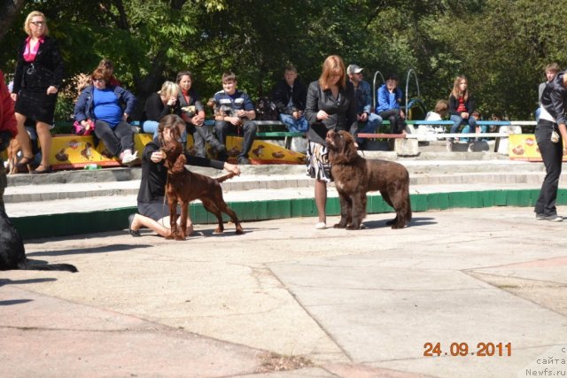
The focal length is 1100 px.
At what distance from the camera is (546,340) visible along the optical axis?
6461mm

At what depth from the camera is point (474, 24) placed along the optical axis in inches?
1687

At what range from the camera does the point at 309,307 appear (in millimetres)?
7375

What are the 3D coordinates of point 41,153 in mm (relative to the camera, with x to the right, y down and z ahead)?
(-3720, -544, 16906)

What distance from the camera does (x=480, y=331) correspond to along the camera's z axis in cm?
669

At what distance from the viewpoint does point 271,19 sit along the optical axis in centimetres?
2738

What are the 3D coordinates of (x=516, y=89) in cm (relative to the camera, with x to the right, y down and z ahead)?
(908, -387, 4300)

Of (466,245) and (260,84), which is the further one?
(260,84)

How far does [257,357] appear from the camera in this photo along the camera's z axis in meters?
6.08

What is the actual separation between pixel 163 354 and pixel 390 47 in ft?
100

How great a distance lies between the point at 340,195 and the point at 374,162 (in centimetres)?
54

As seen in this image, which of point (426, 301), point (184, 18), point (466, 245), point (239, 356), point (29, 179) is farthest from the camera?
point (184, 18)

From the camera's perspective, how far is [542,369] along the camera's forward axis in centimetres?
583

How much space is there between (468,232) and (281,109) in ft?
30.3

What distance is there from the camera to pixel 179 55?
24.5 metres

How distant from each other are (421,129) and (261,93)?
5.63 meters

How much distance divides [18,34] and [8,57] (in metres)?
0.79

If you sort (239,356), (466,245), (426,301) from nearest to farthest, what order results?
(239,356), (426,301), (466,245)

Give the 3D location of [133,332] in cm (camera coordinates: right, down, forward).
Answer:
(-91, 87, 665)

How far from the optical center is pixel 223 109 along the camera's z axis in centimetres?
1886

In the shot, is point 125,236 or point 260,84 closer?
point 125,236

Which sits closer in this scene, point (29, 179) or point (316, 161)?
point (316, 161)

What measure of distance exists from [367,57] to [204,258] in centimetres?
2330
